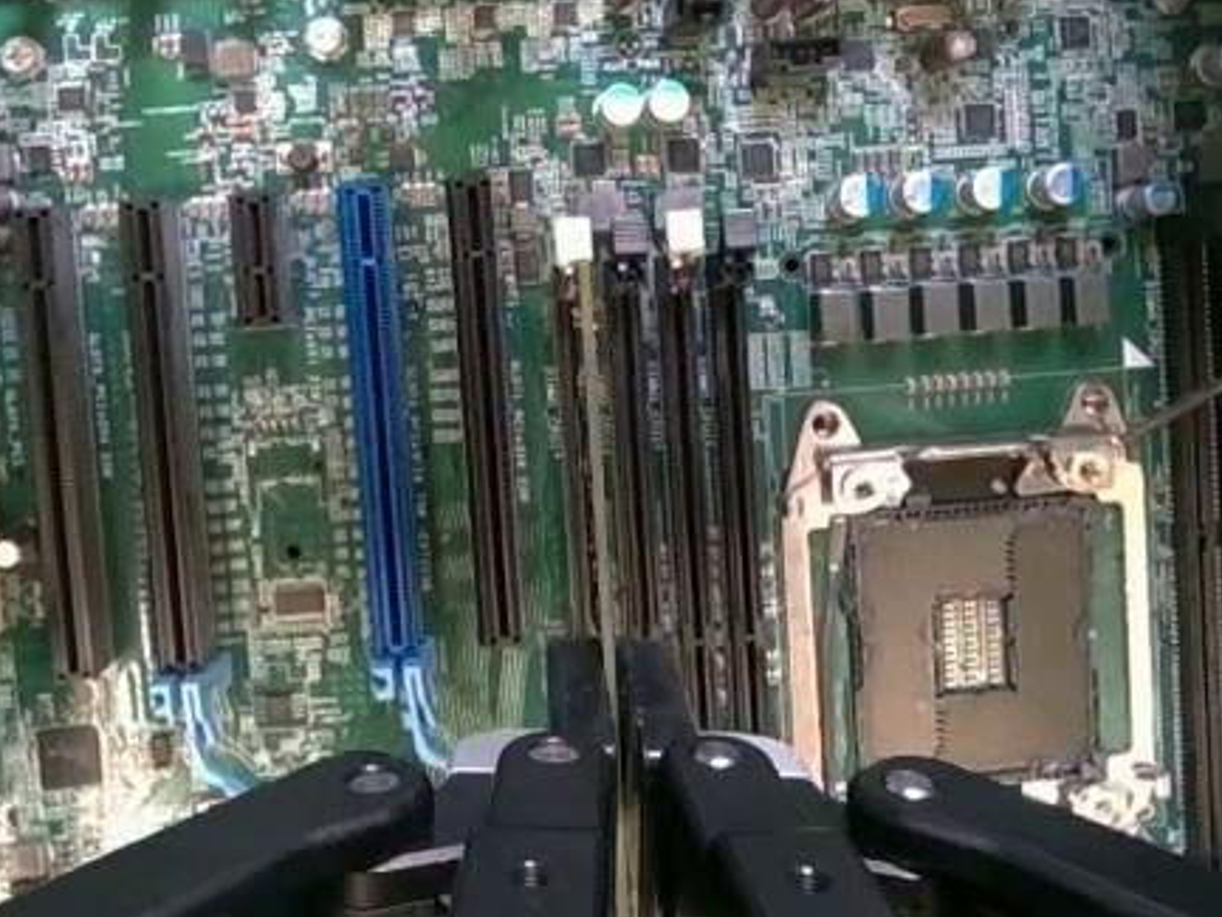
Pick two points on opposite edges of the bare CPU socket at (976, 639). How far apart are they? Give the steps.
Real span ≈ 4.8 cm
Edge pixels: (858, 643), (1084, 637)
Span in pixels = √((1084 − 858)² + (643 − 637)²) = 226 px
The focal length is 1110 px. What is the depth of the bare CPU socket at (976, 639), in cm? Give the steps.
Depth = focal length × real span / span in pixels = 1110 × 4.8 / 226 = 23.6 cm
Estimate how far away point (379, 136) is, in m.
0.219
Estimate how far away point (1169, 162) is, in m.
0.228
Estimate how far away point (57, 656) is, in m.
0.210
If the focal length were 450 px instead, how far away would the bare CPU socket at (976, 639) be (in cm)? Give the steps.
Depth = focal length × real span / span in pixels = 450 × 4.8 / 226 = 9.6 cm
